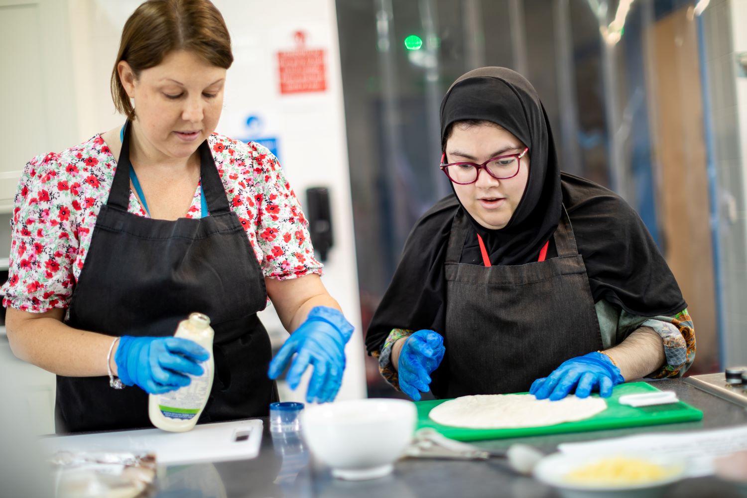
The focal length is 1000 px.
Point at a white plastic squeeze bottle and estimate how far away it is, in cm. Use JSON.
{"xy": [192, 393], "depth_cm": 156.1}
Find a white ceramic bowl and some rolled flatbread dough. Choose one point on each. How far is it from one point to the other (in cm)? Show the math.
White ceramic bowl: pixel (359, 435), depth ≈ 126.5 cm
Rolled flatbread dough: pixel (514, 411), depth ≈ 153.8 cm
Gap across the image ≈ 23.4 cm
Depth gap = 153.8 − 126.5 = 27.3 cm
Total distance = √(gap across the image² + depth gap²) = √(23.4² + 27.3²) = 36.0 cm
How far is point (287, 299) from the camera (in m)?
1.846
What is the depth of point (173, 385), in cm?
154.1
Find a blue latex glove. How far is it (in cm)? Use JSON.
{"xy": [316, 353], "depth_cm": 157.8}
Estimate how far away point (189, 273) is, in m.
1.681
